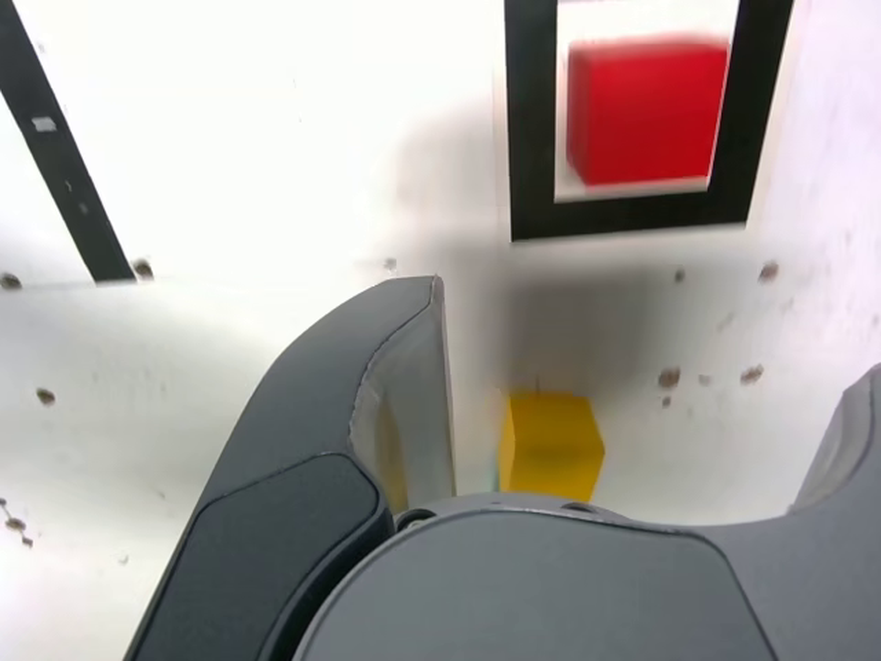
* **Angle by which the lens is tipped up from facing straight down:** 31 degrees
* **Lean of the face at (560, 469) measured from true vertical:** 86 degrees
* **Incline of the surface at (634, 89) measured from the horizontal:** 2 degrees
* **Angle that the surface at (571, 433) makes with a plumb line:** 0 degrees
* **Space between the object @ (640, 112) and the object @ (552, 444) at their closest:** 5 in
